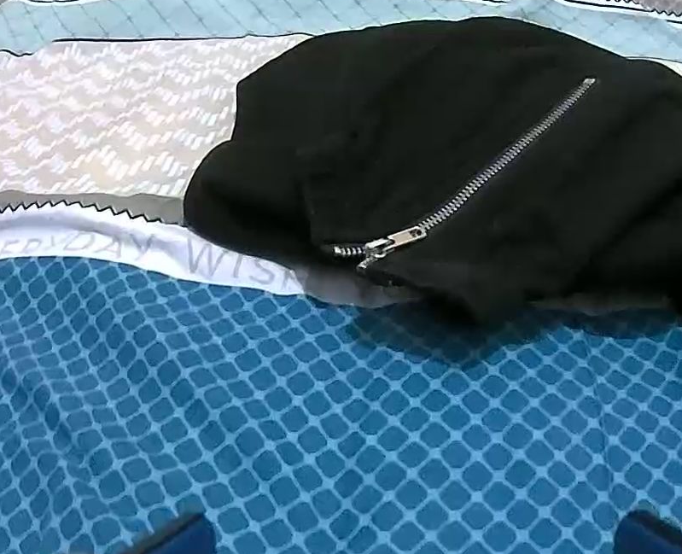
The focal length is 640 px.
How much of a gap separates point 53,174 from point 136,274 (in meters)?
0.130

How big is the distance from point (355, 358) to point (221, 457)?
0.239ft

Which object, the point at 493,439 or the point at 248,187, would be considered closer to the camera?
the point at 493,439

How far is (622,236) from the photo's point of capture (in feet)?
0.854

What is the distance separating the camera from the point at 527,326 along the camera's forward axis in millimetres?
280

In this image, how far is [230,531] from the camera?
0.213 metres

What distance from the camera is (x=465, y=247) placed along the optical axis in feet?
0.898

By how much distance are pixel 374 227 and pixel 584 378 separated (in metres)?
0.115

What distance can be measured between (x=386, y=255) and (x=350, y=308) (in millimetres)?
34

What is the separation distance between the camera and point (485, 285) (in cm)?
25.7

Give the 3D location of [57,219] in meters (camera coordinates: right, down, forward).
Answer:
(-0.159, -0.036, 0.332)

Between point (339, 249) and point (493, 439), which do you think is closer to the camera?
point (493, 439)

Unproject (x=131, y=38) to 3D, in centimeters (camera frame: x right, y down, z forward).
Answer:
(-20.3, -23.1, 55.9)

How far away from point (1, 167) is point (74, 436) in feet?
0.789

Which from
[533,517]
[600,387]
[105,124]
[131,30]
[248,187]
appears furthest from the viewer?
[131,30]

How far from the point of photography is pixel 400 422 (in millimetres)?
246

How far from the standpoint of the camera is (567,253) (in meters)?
0.259

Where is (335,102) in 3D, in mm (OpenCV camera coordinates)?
(-4, -94, 336)

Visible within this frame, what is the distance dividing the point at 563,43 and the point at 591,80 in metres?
0.048

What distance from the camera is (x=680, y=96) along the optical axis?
305 millimetres

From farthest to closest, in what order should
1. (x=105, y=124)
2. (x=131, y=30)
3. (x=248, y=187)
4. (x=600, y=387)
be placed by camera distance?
1. (x=131, y=30)
2. (x=105, y=124)
3. (x=248, y=187)
4. (x=600, y=387)

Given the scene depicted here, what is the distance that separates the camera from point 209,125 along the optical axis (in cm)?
42.3

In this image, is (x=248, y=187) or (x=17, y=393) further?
(x=248, y=187)
